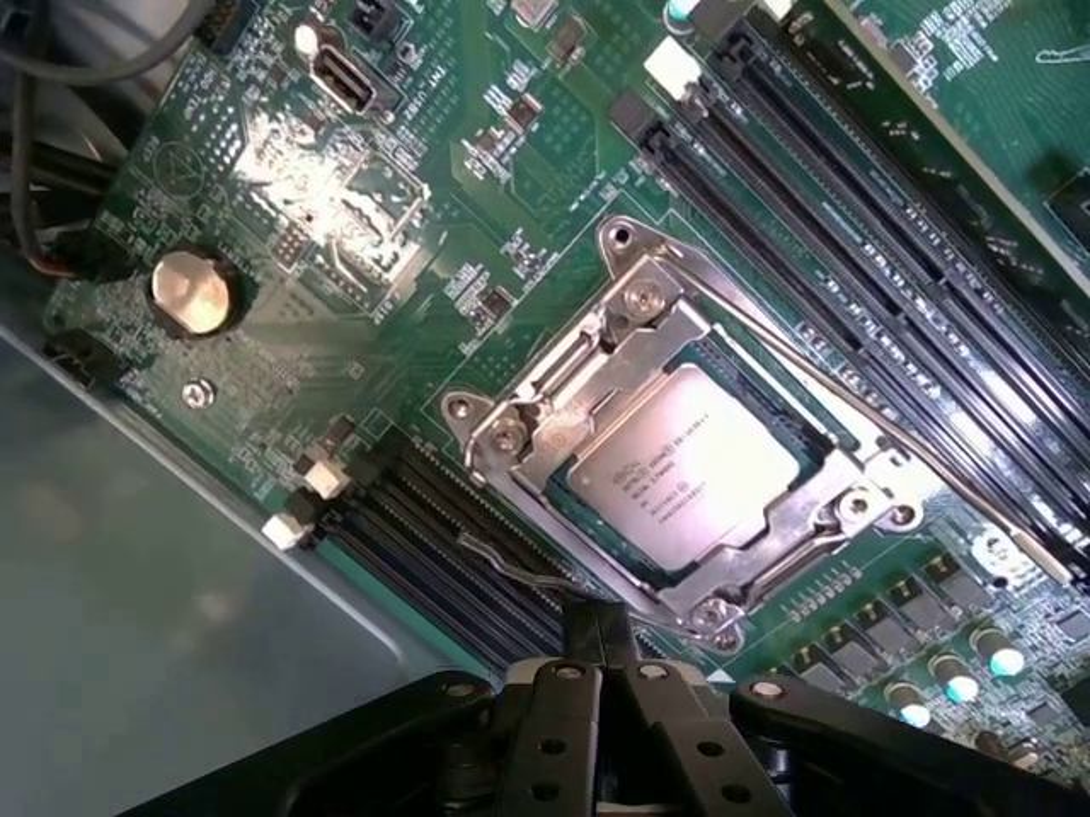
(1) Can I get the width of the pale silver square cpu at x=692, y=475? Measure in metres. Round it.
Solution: 0.04 metres
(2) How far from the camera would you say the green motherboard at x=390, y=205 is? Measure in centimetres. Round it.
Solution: 15 centimetres
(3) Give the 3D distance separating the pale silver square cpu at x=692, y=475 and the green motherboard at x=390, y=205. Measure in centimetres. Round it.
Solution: 9 centimetres
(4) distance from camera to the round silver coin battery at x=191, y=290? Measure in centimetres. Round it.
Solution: 16 centimetres
